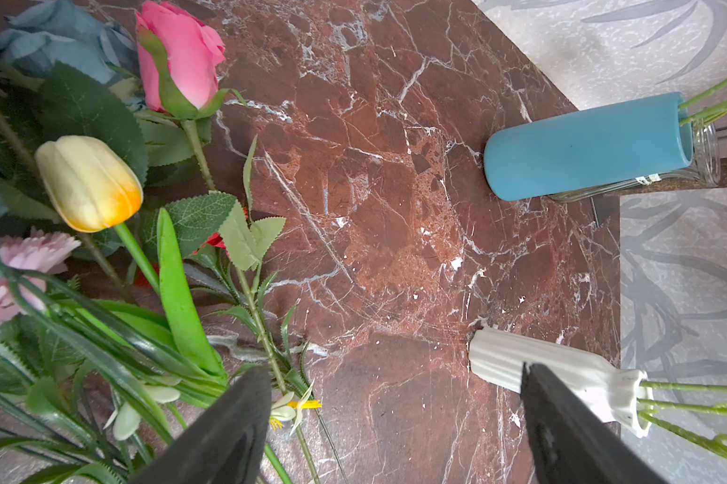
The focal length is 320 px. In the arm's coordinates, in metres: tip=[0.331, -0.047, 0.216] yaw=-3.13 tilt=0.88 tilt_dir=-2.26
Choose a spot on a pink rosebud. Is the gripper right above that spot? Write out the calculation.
Pink rosebud: pixel (193, 42)
Where the gripper would land: (253, 311)
Error right in the image: about -0.052 m
Error up in the image: about 0.148 m
Image right, in the arm's axes = (cos(yaw), sin(yaw)) = (cos(-3.13), sin(-3.13)) = (-1.000, -0.012)
Image up, in the arm's axes = (-sin(yaw), cos(yaw)) = (0.012, -1.000)
Move = error right * image right + error up * image up = -0.052 * (-1.000, -0.012) + 0.148 * (0.012, -1.000) = (0.054, -0.147) m
Target = tip + move = (0.331, -0.047) + (0.054, -0.147) = (0.385, -0.194) m
Length of the move = sqrt(0.054^2 + (-0.147)^2) = 0.157 m
Lined up (within 0.02 m)? 0.157 >= 0.02, so no
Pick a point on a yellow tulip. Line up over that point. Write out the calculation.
Yellow tulip: pixel (92, 185)
Where the gripper would land: (253, 311)
Error right in the image: about -0.085 m
Error up in the image: about 0.067 m
Image right, in the arm's axes = (cos(yaw), sin(yaw)) = (cos(-3.13), sin(-3.13)) = (-1.000, -0.012)
Image up, in the arm's axes = (-sin(yaw), cos(yaw)) = (0.012, -1.000)
Move = error right * image right + error up * image up = -0.085 * (-1.000, -0.012) + 0.067 * (0.012, -1.000) = (0.086, -0.066) m
Target = tip + move = (0.331, -0.047) + (0.086, -0.066) = (0.417, -0.113) m
Length of the move = sqrt(0.086^2 + (-0.066)^2) = 0.108 m
Lined up before the move (within 0.02 m)? 0.108 >= 0.02, so no
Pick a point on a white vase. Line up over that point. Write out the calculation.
White vase: pixel (607, 387)
Where the gripper would land: (253, 311)
Error right in the image: about 0.291 m
Error up in the image: about -0.080 m
Image right, in the arm's axes = (cos(yaw), sin(yaw)) = (cos(-3.13), sin(-3.13)) = (-1.000, -0.012)
Image up, in the arm's axes = (-sin(yaw), cos(yaw)) = (0.012, -1.000)
Move = error right * image right + error up * image up = 0.291 * (-1.000, -0.012) + (-0.080) * (0.012, -1.000) = (-0.292, 0.077) m
Target = tip + move = (0.331, -0.047) + (-0.292, 0.077) = (0.039, 0.030) m
Length of the move = sqrt((-0.292)^2 + 0.077^2) = 0.302 m
Lined up before the move (within 0.02 m)? 0.302 >= 0.02, so no
